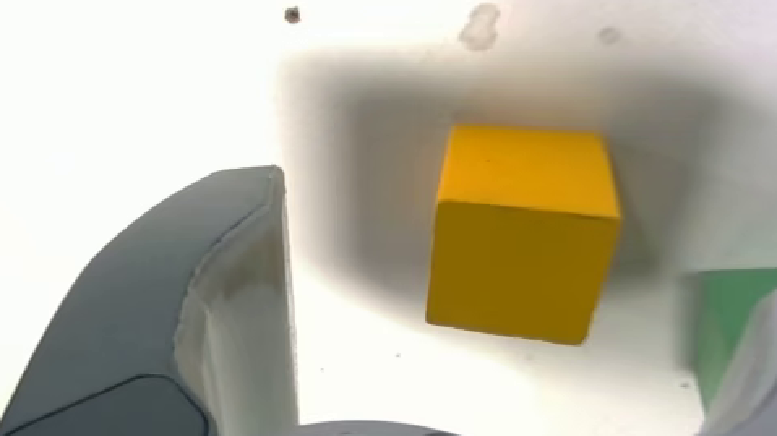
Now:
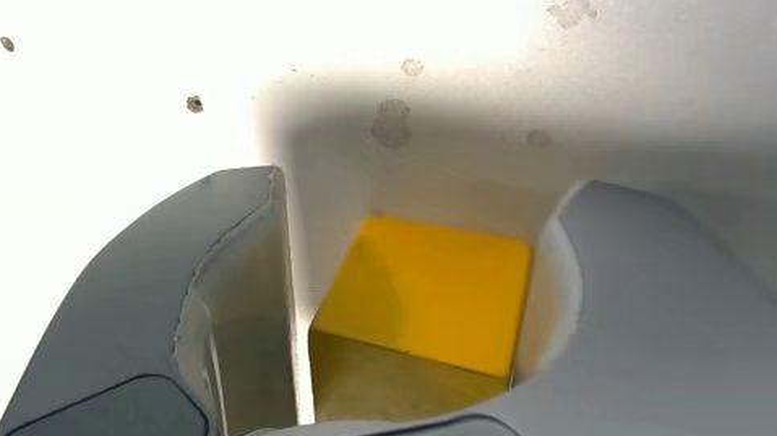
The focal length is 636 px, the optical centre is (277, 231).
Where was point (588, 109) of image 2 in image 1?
[655, 7]
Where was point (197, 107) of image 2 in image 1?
[294, 19]
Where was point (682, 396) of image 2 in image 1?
out of view
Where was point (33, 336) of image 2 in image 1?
[59, 280]
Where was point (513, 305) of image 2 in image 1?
[596, 170]
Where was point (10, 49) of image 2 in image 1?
out of view
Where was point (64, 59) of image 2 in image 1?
out of view
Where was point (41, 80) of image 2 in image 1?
out of view
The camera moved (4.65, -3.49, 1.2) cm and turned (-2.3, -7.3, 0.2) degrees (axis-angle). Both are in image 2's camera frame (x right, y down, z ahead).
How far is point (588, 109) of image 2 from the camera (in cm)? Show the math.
Match in image 1: (655, 7)
Lens distortion: small
With the camera's turn undone = (655, 7) rotated by (2.3, 7.3, -0.2) degrees = (781, -46)
Shift in x = 781 - 588 = 193 px
Pixels from centre = 781 - 277 = 504 px
Depth = (focal length × move right - pixels from centre × move ahead) / shift = (636 × 4.65 - 504 × 1.2) / 193 = (2957.4 - 604.8) / 193 = 2352.6 / 193 = 12.2 cm
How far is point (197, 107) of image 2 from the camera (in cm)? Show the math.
Match in image 1: (294, 19)
Lens distortion: small
With the camera's turn undone = (294, 19) rotated by (2.3, 7.3, -0.2) degrees = (376, -13)
Shift in x = 376 - 197 = 179 px
Pixels from centre = 376 - 277 = 99 px
Depth = (focal length × move right - pixels from centre × move ahead) / shift = (636 × 4.65 - 99 × 1.2) / 179 = (2957.4 - 118.8) / 179 = 2838.6 / 179 = 15.9 cm
